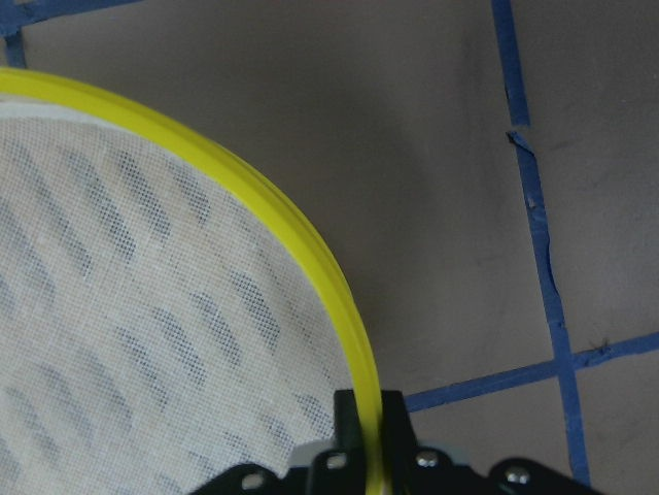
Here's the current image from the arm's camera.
In terms of distance from the camera, does the point at <378, 223> exceed the point at <249, 365>? Reply YES or NO. YES
What depth does the camera see the point at <383, 78> at? Looking through the camera, the point at <383, 78> is about 24.3 cm away.
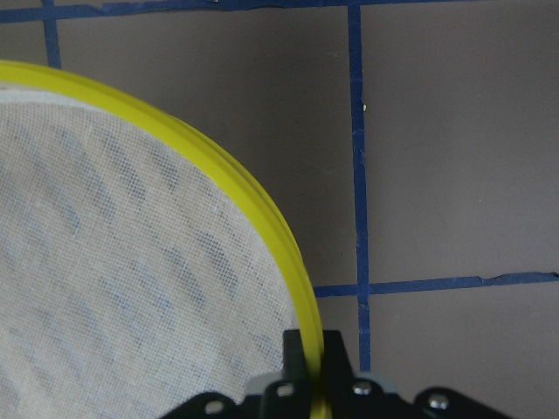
In terms of distance from the camera, does the point at <380, 190> exceed the point at <3, 340>? Reply YES or NO. YES
What depth does the camera see the point at <144, 159> at? Looking through the camera, the point at <144, 159> is about 15.9 cm away.
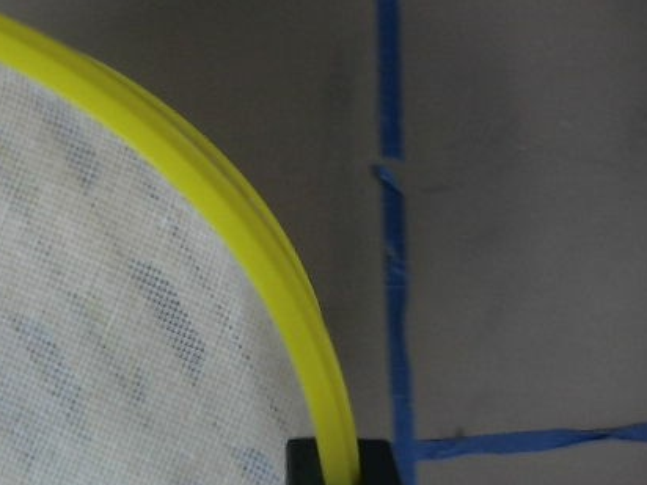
In terms of distance from the camera, does the point at <274, 482> exceed the point at <328, 273>? Reply YES or NO. NO
What depth does the camera see the point at <431, 313> at? Looking through the camera, the point at <431, 313> is about 34.3 cm away.
